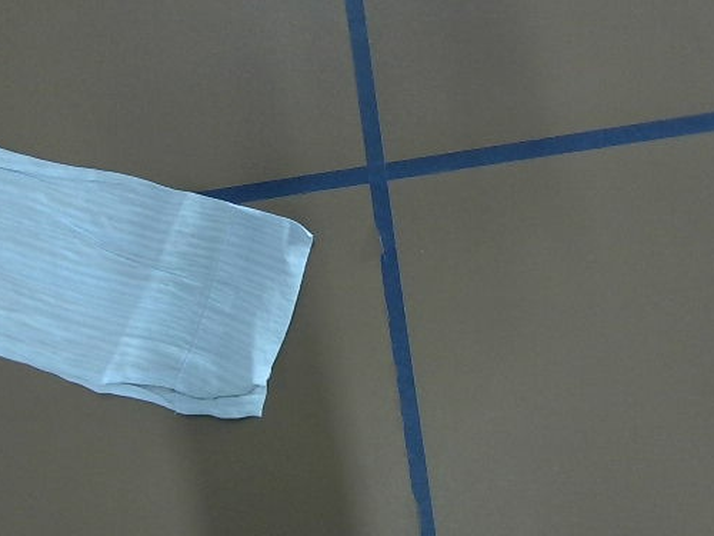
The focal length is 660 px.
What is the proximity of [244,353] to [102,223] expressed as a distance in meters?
0.11

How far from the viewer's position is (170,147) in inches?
14.89

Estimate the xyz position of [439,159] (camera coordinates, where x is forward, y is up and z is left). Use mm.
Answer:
(367, 60, -46)

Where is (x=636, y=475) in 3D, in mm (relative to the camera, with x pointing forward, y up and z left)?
(360, -113, -153)

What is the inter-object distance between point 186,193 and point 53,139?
85 millimetres

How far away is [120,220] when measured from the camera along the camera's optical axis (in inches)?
14.95

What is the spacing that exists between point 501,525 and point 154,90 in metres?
0.31

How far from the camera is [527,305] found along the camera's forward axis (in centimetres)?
36.4

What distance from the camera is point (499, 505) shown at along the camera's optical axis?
1.199 feet

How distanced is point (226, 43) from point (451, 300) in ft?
0.63

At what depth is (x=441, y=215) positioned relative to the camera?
0.37 metres

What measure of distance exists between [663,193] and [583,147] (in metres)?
0.05

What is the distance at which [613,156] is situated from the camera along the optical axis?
360mm

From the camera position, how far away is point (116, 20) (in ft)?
1.25

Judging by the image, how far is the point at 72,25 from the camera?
0.38 meters

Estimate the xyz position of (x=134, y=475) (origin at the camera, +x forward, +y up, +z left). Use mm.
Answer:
(380, -119, 128)

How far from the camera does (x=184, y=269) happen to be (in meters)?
0.38

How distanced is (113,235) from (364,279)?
14.7 cm
